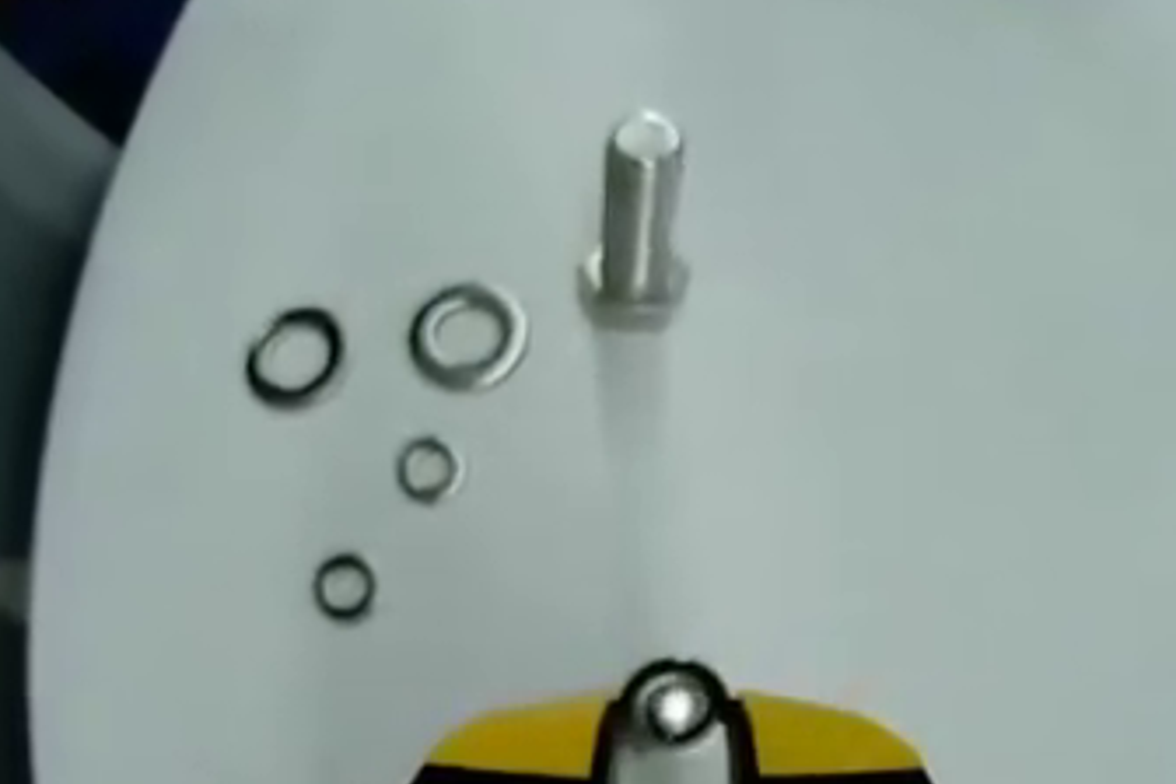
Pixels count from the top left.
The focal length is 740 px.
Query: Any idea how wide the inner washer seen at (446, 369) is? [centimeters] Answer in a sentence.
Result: A grasp on the inner washer seen at (446, 369) requires a jaw opening of about 3.6 centimeters.
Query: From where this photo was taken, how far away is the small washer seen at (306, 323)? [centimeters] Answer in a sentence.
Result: Relative to the camera, the small washer seen at (306, 323) sits at a depth of 21.9 centimeters.
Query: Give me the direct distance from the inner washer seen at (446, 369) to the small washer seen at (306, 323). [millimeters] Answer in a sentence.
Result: Taking depth into account, the inner washer seen at (446, 369) and the small washer seen at (306, 323) are 52 millimeters apart.
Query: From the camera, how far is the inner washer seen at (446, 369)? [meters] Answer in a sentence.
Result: The distance from the camera to the inner washer seen at (446, 369) is 0.214 meters.
